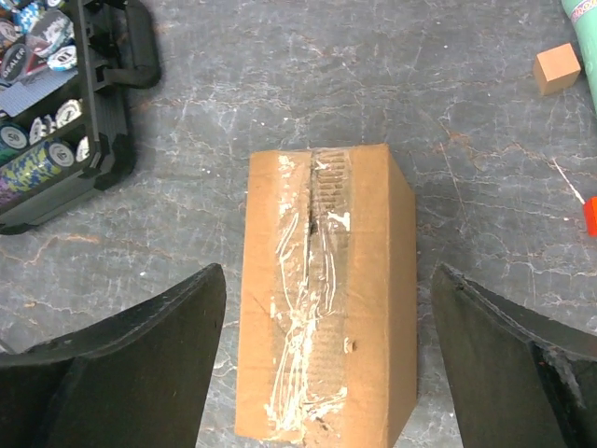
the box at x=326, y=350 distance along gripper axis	8 mm
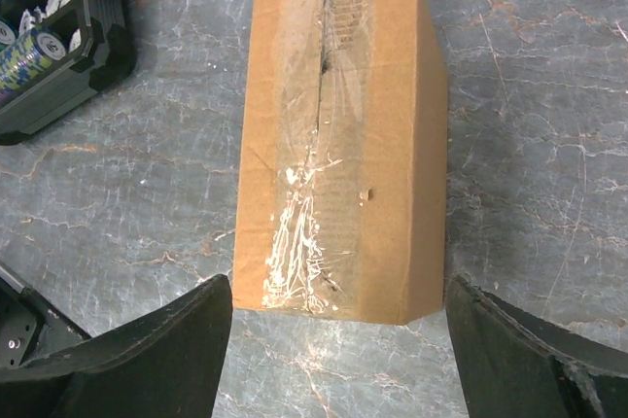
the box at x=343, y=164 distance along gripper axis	73 mm
